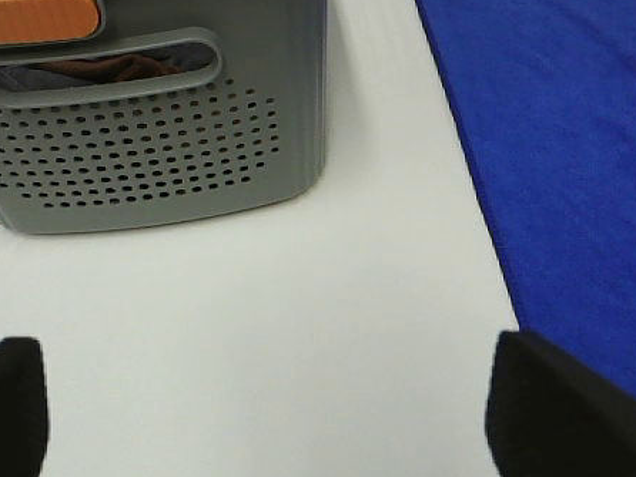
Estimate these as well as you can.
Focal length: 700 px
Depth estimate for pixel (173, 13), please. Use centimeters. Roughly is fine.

Somewhere near 32 centimeters.

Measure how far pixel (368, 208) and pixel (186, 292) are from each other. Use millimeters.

129 millimeters or so.

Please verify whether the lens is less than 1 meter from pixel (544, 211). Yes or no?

Yes

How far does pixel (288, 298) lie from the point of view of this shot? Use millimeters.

I'd say 420 millimeters.

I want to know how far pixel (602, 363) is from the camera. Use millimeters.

It's 391 millimeters away.

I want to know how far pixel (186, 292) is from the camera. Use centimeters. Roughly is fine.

That's 42 centimeters.

